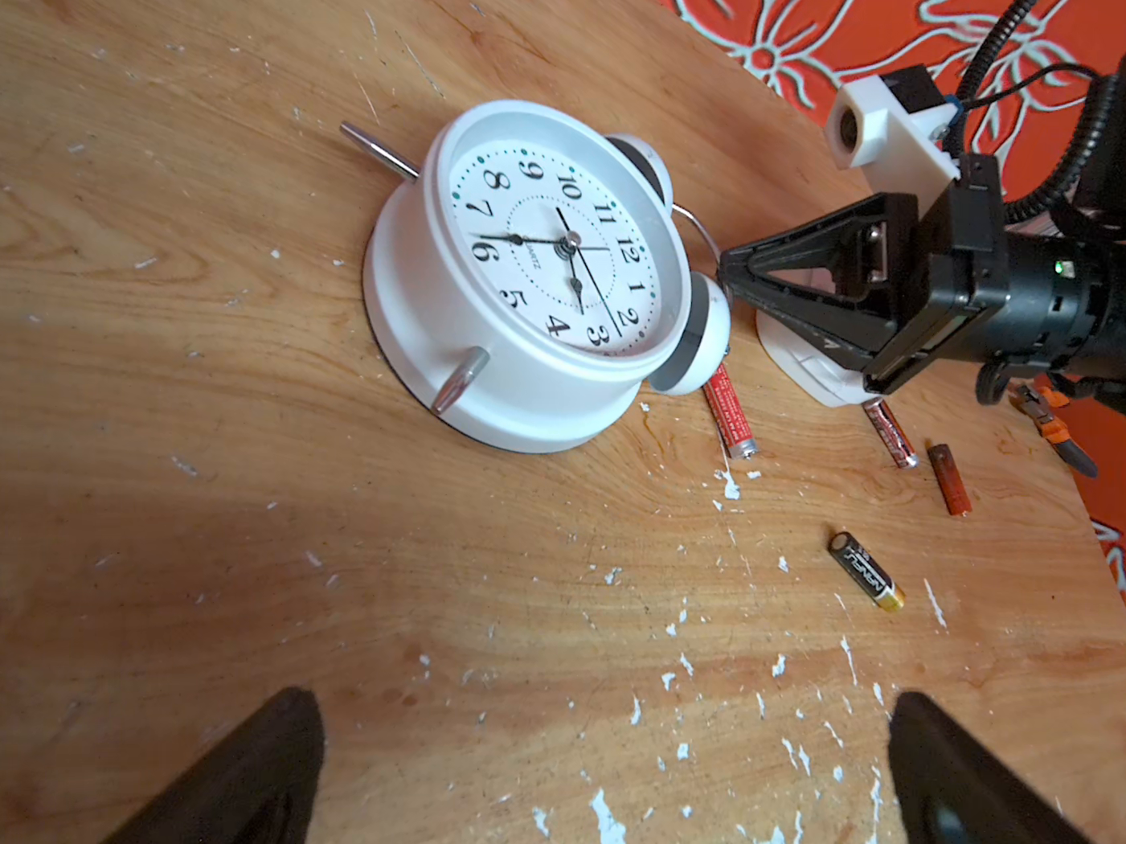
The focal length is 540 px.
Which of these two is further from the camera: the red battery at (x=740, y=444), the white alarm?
the red battery

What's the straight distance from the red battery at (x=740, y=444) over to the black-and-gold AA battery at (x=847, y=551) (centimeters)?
about 8.3 centimeters

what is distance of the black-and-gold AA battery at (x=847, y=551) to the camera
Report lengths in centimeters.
about 28.3 centimeters

